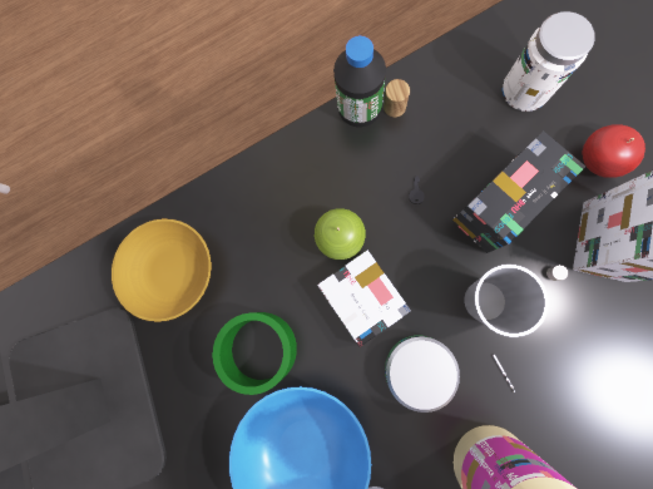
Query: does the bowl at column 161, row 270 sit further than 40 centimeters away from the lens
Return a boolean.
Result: true
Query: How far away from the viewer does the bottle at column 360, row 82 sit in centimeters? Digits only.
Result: 47.2
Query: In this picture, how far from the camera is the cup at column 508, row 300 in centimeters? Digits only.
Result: 51.3
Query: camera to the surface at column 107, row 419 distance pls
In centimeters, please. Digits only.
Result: 53.0
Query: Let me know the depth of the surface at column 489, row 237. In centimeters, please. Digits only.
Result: 48.6
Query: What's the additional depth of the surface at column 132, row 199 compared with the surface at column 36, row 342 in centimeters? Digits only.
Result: 77.1
